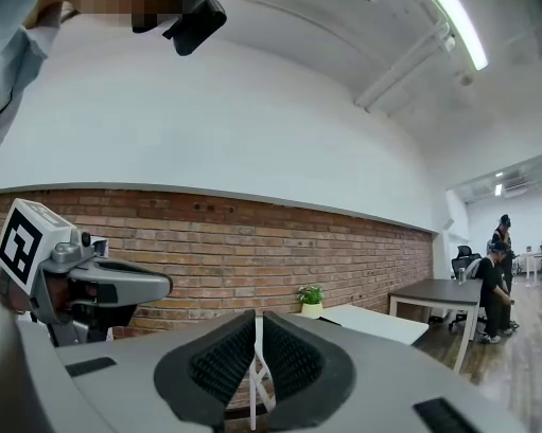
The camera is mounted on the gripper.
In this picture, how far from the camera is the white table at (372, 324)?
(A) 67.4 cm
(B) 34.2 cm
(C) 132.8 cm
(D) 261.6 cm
(A)

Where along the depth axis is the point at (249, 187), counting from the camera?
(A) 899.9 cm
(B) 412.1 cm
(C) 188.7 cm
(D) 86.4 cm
(D)

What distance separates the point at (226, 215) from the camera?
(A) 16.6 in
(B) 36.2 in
(B)

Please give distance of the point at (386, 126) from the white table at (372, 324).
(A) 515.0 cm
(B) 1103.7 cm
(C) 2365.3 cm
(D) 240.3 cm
(D)

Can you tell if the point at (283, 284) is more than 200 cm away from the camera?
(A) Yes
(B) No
(B)

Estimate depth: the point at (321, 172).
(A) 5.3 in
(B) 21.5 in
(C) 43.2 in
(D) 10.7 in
(C)

